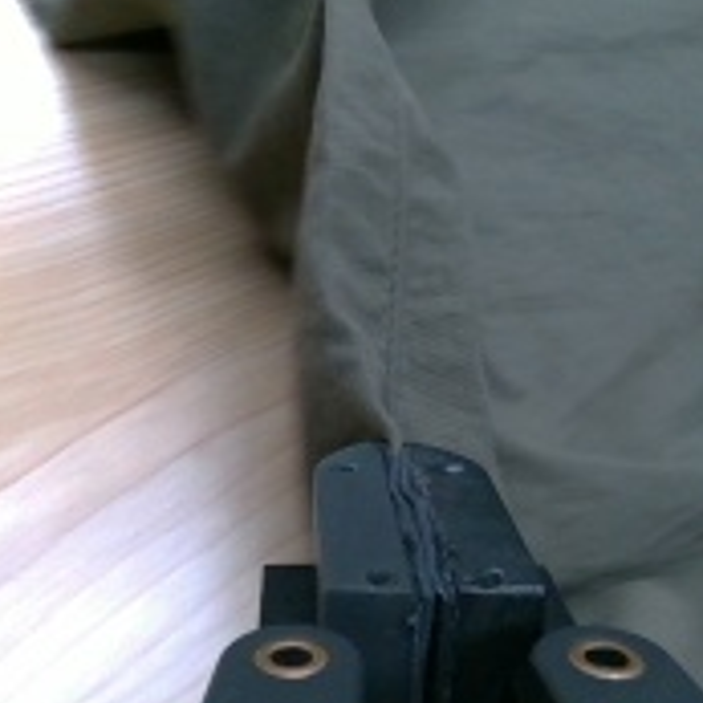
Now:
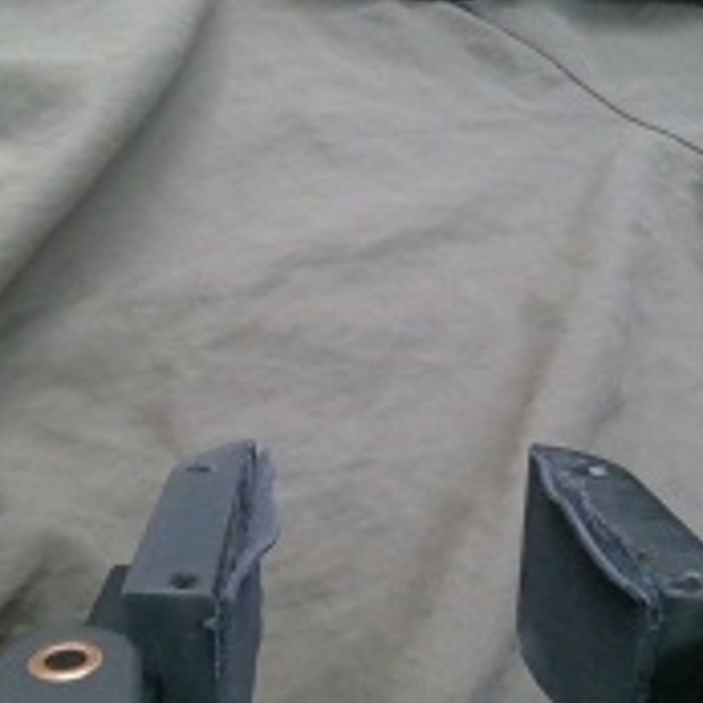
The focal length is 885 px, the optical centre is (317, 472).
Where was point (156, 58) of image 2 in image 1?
out of view
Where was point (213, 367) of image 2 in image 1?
[479, 132]
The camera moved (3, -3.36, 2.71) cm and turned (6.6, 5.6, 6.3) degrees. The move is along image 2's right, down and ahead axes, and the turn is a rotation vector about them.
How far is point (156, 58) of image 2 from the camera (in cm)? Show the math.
Match in image 1: out of view, so can't triangulate
Estimated depth ≈ 21.5 cm
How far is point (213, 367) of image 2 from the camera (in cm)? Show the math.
Match in image 1: (479, 132)
Lens distortion: small
With the camera's turn undone = (479, 132) rotated by (-6.6, -5.6, -6.3) degrees = (356, 237)
Parallax in x = 356 - 213 = 143 px
Pixels from centre = 356 - 317 = 39 px
Depth = (focal length · move right - pixels from centre · move ahead) / parallax = (885 · 3 - 39 · 2.71) / 143 = (2655 - 105.69) / 143 = 2549.31 / 143 = 17.8 cm
